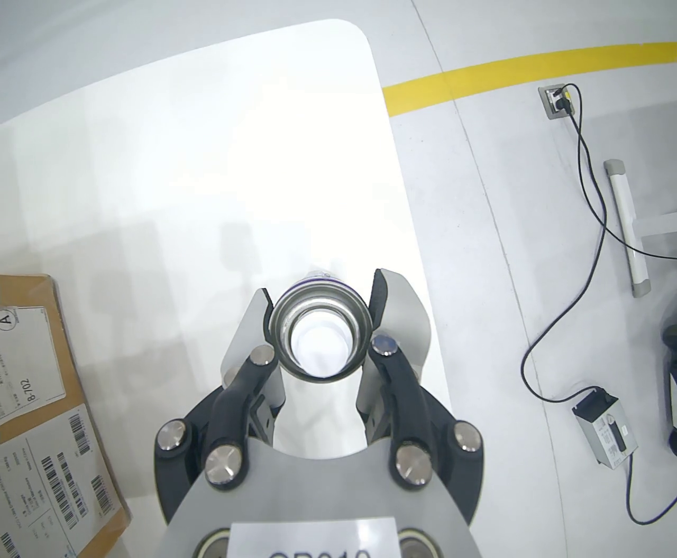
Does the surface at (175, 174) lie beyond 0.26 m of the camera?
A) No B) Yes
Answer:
B
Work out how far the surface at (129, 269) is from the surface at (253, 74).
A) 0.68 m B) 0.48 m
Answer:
B
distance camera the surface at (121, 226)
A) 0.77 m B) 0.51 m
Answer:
B
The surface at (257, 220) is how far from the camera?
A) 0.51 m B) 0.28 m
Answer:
A
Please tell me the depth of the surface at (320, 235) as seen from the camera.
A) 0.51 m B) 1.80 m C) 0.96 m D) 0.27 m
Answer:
A
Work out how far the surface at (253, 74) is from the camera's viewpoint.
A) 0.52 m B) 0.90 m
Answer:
A
